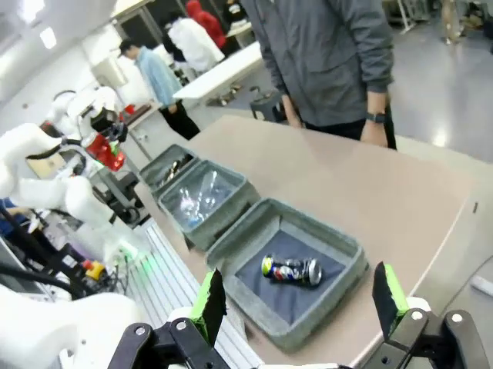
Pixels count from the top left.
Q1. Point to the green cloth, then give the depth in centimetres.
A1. no green cloth in view

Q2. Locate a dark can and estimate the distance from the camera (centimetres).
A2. [290, 270], 51.4 cm

